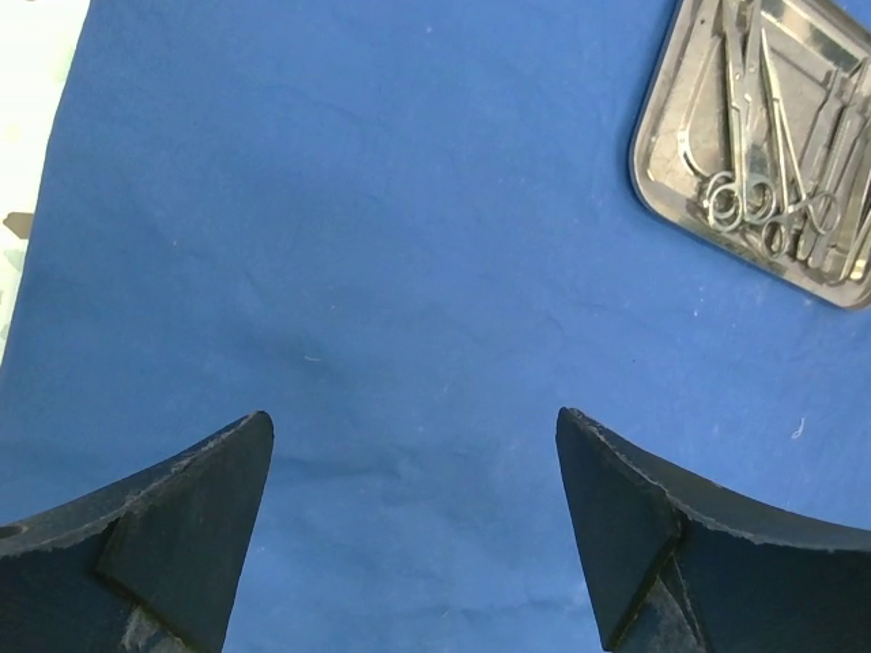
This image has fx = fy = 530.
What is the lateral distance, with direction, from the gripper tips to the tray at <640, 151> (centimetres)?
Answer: 11.9 cm to the right
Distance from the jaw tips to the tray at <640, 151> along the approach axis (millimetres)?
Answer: 190 mm
